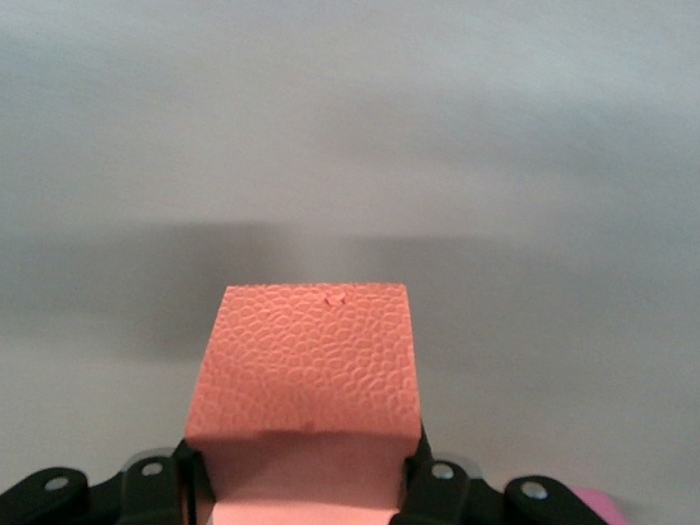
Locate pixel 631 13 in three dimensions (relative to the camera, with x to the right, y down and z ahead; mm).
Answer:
(135, -119, 236)

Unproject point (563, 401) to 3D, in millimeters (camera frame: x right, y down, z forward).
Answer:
(134, 87, 316)

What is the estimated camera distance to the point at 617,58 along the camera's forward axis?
243mm

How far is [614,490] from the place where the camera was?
35.0 centimetres

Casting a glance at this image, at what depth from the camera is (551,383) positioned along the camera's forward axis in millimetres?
310

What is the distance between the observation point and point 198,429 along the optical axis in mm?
119

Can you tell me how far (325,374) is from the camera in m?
0.130

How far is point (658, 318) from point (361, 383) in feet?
0.828

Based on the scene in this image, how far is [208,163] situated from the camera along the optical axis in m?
0.239

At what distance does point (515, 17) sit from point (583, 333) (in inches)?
7.18

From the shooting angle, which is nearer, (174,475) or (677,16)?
(174,475)

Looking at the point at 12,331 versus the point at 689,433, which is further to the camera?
the point at 689,433

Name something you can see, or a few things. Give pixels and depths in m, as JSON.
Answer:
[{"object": "pebbled orange block", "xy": [308, 351], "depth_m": 0.136}]

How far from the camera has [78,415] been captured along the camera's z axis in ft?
0.923

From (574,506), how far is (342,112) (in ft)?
0.617

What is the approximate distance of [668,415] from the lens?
0.330 meters

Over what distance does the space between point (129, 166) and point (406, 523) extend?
0.208 metres

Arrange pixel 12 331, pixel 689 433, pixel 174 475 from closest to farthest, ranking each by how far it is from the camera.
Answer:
pixel 174 475 < pixel 12 331 < pixel 689 433
